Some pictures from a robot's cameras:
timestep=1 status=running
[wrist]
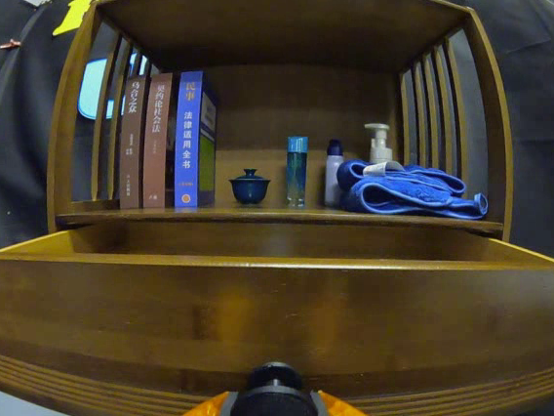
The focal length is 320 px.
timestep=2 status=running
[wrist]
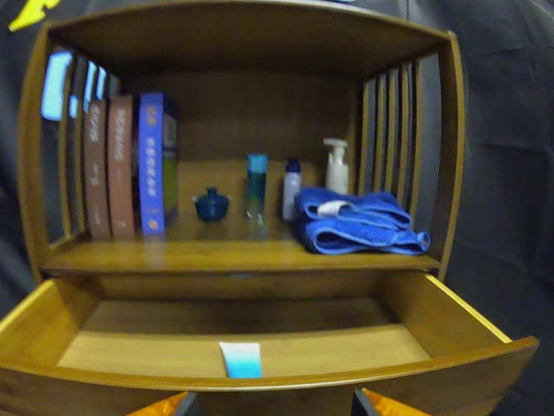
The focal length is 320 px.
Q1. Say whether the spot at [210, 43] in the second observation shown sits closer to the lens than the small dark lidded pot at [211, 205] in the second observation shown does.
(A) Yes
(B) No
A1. A

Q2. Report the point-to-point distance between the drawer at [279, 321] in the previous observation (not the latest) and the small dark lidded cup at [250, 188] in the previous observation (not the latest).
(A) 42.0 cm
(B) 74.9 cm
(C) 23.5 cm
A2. A

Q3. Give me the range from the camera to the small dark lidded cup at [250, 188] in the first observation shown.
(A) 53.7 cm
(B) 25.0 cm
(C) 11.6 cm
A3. A

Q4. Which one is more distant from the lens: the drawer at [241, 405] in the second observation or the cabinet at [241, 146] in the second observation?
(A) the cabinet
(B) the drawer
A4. A

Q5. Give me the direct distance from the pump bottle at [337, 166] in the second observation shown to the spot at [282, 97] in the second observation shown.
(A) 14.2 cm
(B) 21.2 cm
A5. B

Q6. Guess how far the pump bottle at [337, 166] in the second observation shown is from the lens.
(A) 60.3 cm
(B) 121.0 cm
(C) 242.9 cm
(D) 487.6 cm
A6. A

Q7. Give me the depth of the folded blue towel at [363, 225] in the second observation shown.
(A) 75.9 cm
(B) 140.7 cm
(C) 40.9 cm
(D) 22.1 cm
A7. C

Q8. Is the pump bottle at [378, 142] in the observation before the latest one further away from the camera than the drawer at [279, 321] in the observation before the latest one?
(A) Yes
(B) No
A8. A

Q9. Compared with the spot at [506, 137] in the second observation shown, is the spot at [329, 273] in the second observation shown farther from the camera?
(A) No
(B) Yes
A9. A

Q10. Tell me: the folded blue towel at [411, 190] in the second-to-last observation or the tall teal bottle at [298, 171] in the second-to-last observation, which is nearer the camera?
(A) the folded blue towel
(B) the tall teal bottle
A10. A

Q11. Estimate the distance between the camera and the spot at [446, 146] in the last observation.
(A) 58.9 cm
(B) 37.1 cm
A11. B

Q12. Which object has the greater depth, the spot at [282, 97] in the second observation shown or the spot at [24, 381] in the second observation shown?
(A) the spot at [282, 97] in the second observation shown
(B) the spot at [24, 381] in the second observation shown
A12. A

